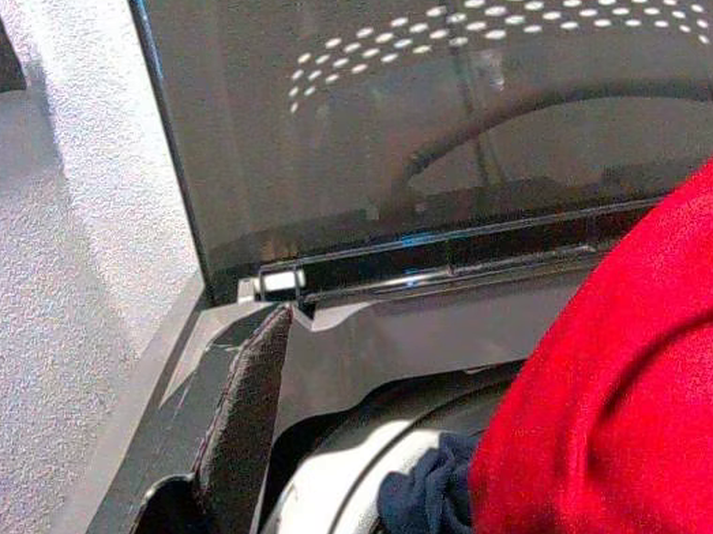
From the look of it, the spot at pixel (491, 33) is 32.8cm from the camera.
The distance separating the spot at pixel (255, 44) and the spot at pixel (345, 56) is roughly 5.4cm.
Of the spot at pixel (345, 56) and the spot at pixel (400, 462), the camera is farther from the spot at pixel (400, 462).
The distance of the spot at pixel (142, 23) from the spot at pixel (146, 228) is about 27.4cm.
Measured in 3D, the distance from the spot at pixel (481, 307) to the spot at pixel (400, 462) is 14.0cm.
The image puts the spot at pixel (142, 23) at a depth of 32.5cm.
